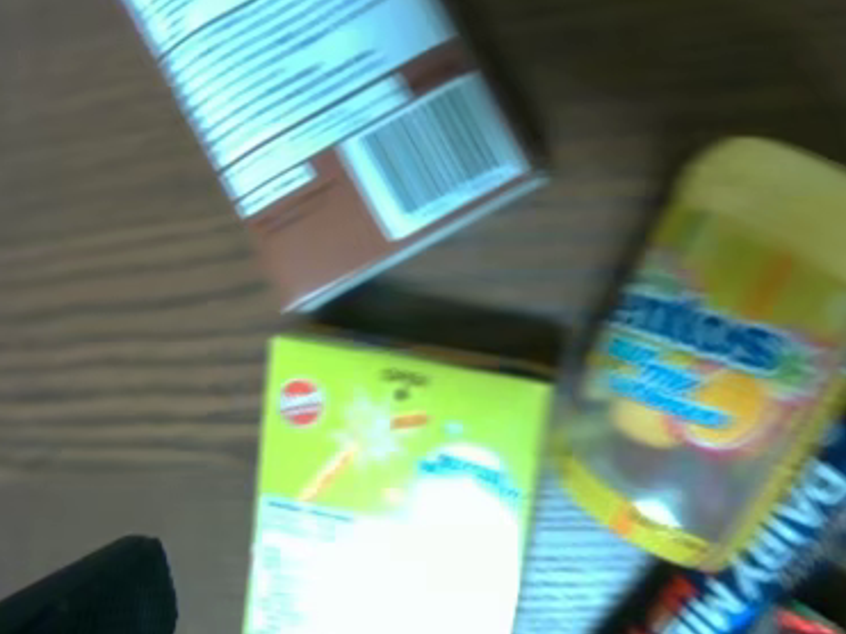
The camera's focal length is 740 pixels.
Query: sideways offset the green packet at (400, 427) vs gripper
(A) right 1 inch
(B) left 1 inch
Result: (B)
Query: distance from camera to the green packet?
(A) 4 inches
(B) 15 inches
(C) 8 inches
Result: (C)
